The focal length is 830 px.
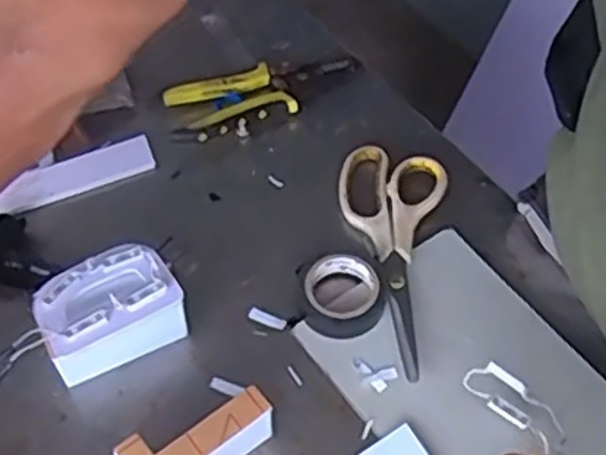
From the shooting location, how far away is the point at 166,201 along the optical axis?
61.6 centimetres

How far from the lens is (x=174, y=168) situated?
0.636 meters

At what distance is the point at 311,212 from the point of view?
1.988 ft

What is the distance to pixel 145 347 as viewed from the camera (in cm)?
54.1

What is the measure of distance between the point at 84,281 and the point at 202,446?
13.0 cm

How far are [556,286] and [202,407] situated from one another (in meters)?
0.260

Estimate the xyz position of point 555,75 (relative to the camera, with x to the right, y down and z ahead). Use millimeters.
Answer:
(175, -106, 571)

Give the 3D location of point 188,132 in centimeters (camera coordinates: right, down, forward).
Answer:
(-8.5, -7.1, 62.1)

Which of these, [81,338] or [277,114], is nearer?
[81,338]

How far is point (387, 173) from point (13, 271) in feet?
0.888

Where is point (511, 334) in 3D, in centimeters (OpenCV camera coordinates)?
(13.6, 7.0, 54.2)

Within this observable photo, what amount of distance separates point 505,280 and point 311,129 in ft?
0.637

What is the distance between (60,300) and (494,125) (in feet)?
3.274

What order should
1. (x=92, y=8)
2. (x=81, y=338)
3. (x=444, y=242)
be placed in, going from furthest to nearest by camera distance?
(x=444, y=242) > (x=81, y=338) > (x=92, y=8)

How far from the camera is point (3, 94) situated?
349 mm

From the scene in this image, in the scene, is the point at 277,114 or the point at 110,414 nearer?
the point at 110,414

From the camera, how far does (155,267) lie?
52.1 cm

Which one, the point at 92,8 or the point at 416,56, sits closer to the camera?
the point at 92,8

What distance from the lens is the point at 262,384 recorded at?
532 mm

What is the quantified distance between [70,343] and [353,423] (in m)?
0.177

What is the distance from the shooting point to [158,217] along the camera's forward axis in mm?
605

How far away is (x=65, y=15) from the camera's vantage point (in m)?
0.324

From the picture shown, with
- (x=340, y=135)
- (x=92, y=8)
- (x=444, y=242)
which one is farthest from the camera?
(x=340, y=135)
